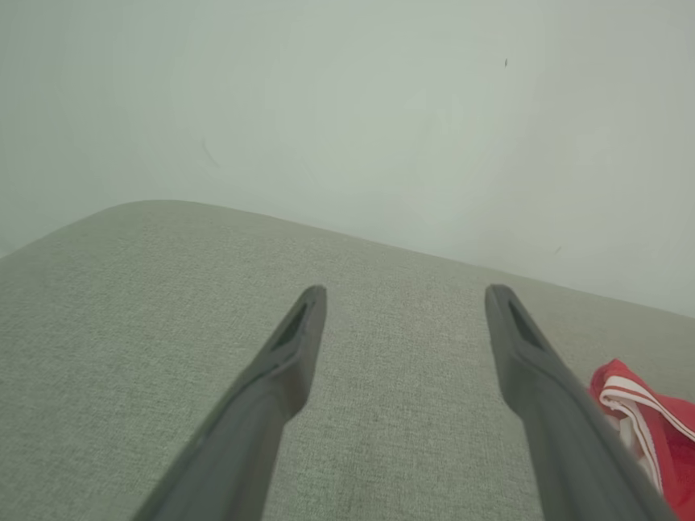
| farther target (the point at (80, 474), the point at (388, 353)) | the point at (388, 353) |
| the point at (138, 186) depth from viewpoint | 676 mm |
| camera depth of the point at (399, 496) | 196 mm |
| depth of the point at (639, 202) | 563 mm |
